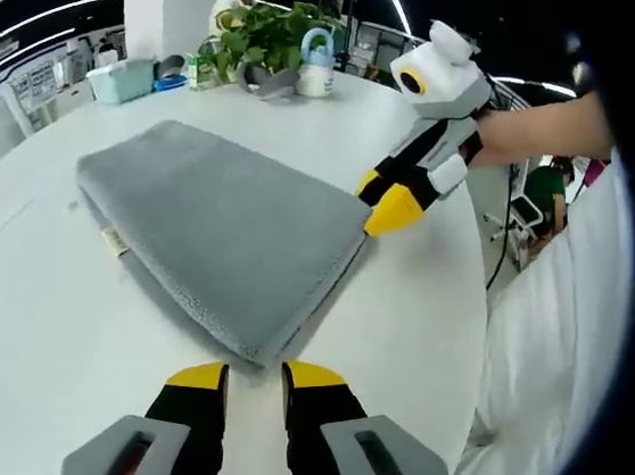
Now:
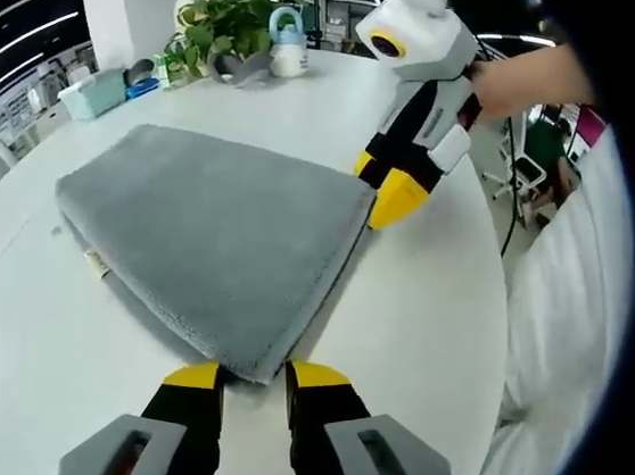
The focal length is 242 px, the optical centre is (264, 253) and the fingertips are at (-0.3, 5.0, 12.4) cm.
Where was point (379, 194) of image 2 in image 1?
[378, 205]
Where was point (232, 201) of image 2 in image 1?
[250, 205]
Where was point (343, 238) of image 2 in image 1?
[344, 251]
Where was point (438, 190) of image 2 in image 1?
[435, 215]
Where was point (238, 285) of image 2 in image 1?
[246, 280]
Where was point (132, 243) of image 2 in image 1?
[153, 230]
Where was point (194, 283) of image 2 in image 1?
[211, 271]
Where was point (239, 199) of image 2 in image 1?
[256, 204]
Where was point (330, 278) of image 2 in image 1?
[332, 283]
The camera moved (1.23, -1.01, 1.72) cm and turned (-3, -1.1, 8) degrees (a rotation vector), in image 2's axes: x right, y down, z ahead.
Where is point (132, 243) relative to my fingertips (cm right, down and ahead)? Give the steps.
Match in image 1: (153, 230)
Lens distortion: too large to triangulate
Depth by eye ≈ 16.0 cm
Right of the camera ≈ -9.8 cm
Down from the camera ≈ -0.7 cm
Offset = (right, down, depth) − fingertips = (-9.8, -0.7, 16.0) − (-0.3, 5.0, 12.4) = (-9.5, -5.7, 3.6) cm
Between the fingers? no
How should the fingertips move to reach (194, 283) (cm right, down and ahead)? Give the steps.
Match in image 1: (211, 271)
Lens distortion: too large to triangulate
Depth by eye ≈ 13.7 cm
Right of the camera ≈ -4.1 cm
Down from the camera ≈ 1.8 cm
Offset = (right, down, depth) − fingertips = (-4.1, 1.8, 13.7) − (-0.3, 5.0, 12.4) = (-3.8, -3.2, 1.3) cm
Between the fingers? no
